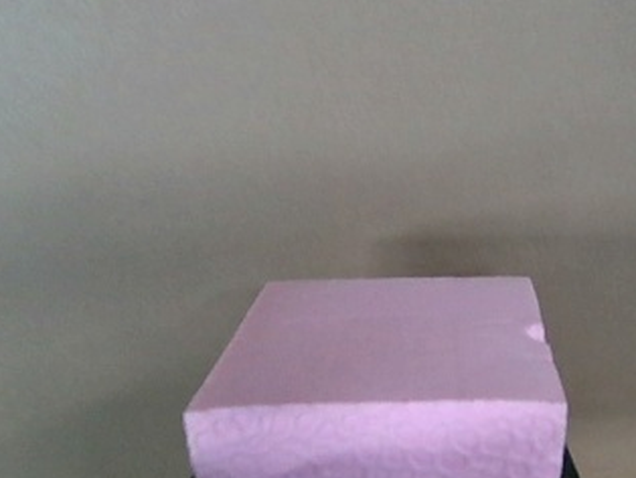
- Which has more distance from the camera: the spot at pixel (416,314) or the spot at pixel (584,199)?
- The spot at pixel (584,199)
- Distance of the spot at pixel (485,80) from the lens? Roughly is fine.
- Approx. 0.19 m
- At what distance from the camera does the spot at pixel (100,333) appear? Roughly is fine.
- Approx. 0.23 m
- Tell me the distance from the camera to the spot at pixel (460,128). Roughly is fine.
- Approx. 0.20 m
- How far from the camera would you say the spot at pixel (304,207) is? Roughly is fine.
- Approx. 0.21 m
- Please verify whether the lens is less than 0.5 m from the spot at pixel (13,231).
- Yep
